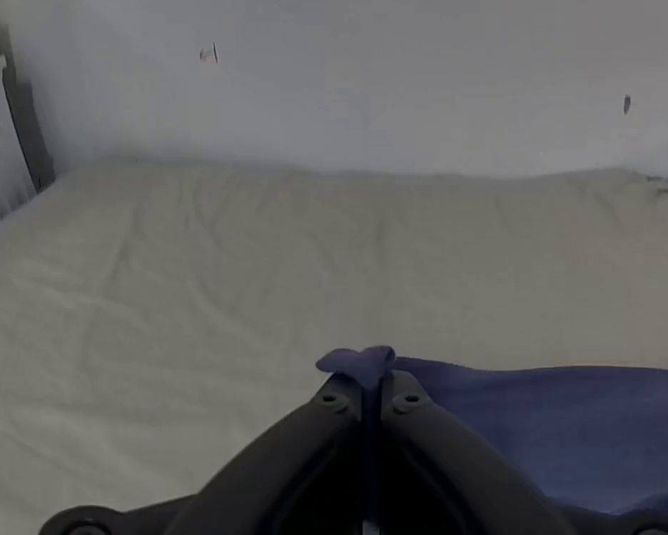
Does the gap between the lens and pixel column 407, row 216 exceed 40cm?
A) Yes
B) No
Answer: A
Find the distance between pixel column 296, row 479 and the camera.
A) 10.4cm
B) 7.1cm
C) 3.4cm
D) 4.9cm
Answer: B
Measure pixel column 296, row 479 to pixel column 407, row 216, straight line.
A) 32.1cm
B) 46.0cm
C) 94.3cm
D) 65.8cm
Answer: D
